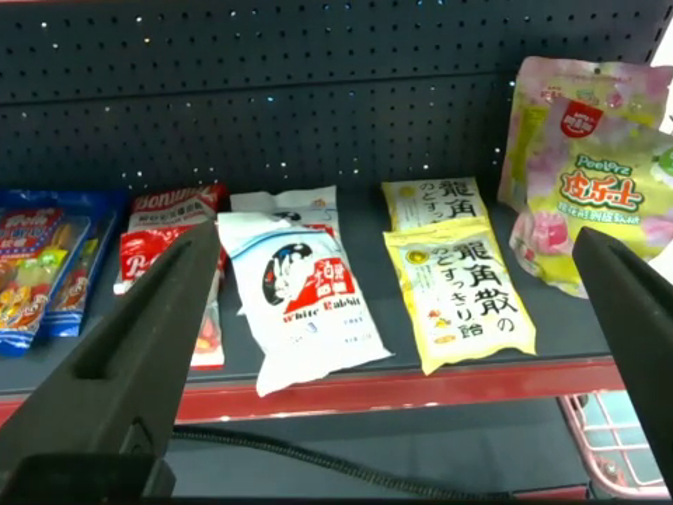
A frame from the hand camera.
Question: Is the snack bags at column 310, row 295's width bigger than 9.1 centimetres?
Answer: Yes

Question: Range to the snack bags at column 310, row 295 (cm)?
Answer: 45.6 centimetres

